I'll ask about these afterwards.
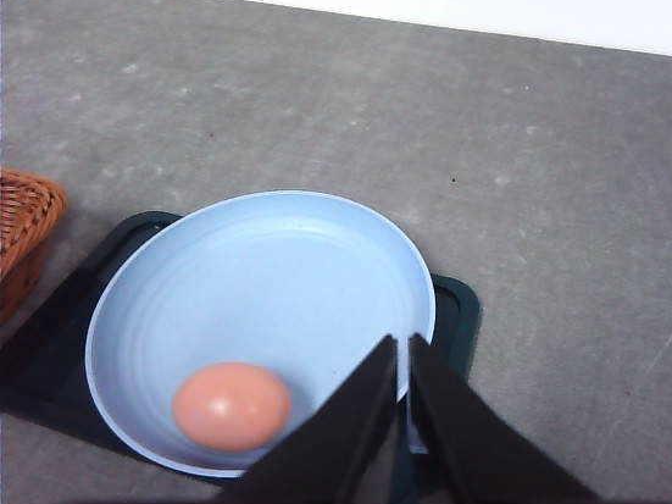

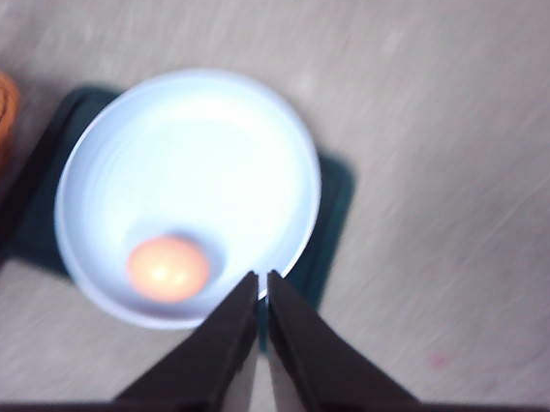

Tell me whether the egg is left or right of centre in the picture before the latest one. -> Left
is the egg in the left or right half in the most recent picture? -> Left
